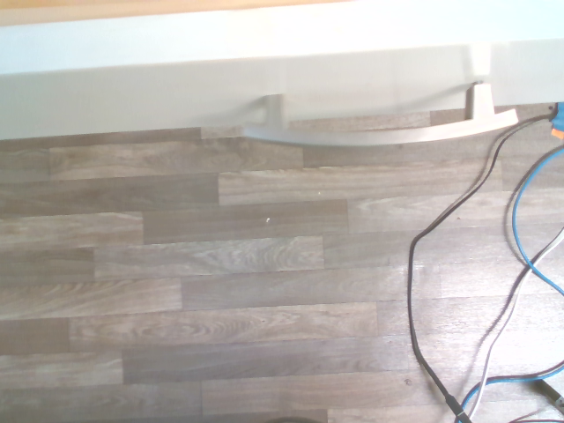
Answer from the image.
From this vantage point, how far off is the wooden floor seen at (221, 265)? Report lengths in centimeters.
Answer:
around 101.9 cm
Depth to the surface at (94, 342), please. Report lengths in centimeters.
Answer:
around 102.4 cm
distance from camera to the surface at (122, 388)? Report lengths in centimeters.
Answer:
around 102.0 cm
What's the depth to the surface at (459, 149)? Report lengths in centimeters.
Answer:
around 101.1 cm
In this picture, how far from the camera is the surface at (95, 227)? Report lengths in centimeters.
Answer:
around 102.8 cm
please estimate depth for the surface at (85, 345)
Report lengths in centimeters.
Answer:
around 102.4 cm
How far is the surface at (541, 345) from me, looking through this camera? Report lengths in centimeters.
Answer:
around 100.2 cm
